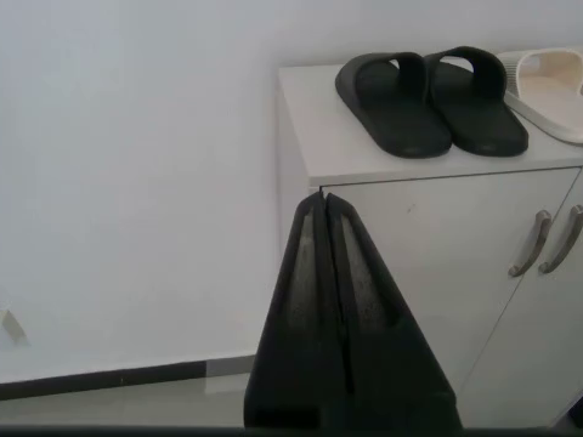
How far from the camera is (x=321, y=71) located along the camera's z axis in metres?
0.464

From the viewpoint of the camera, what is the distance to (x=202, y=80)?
49.3cm

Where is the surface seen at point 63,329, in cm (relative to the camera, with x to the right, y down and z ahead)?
(-42.0, 20.5, 72.5)

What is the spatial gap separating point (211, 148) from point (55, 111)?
19.6 centimetres

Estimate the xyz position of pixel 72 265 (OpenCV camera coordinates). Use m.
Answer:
(-0.353, 0.075, 0.634)

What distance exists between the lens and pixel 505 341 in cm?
48.5

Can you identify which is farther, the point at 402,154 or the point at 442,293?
the point at 442,293

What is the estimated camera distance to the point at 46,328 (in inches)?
28.22

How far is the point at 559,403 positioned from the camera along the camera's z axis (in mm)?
648

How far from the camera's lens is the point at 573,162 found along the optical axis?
314mm

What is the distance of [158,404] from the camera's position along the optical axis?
824 mm

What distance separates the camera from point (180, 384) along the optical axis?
2.798 feet

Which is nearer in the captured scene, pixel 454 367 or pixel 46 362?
pixel 454 367

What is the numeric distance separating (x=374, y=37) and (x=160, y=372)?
74.9cm

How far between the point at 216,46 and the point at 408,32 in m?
0.238

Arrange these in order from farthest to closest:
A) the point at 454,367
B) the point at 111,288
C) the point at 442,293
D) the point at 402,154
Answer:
the point at 111,288
the point at 454,367
the point at 442,293
the point at 402,154

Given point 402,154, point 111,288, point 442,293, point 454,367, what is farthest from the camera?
point 111,288

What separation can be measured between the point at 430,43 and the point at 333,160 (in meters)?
0.316

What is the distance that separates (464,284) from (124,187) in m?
0.458

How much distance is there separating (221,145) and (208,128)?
0.029m

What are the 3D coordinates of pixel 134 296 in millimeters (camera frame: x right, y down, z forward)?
(-278, 138, 696)

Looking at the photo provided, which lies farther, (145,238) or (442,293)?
(145,238)

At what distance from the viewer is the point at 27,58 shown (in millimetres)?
454
